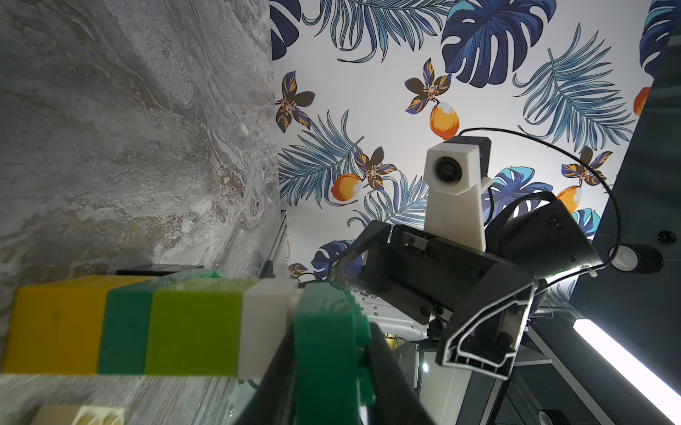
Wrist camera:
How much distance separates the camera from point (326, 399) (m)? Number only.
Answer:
0.062
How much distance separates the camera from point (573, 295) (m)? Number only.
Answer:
0.788
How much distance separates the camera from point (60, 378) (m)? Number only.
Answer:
0.118
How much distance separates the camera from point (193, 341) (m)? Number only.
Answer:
0.096
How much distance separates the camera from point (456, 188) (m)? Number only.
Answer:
0.182
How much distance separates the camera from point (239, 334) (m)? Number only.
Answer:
0.097
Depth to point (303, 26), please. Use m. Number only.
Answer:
0.546
